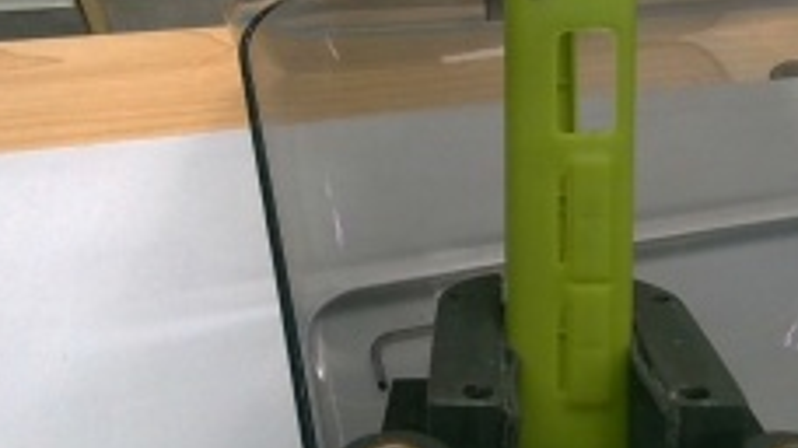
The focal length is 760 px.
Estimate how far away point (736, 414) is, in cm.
7.7
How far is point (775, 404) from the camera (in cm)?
21.8
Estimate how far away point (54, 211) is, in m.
0.24
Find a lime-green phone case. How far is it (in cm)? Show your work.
Location: (572, 260)
Edge pixels: (505, 297), (631, 297)
Apparent size = 631 − 505 = 126 px
Real size ≈ 1.5 cm
Depth = focal length × real size / apparent size = 760 × 1.5 / 126 = 9.0 cm
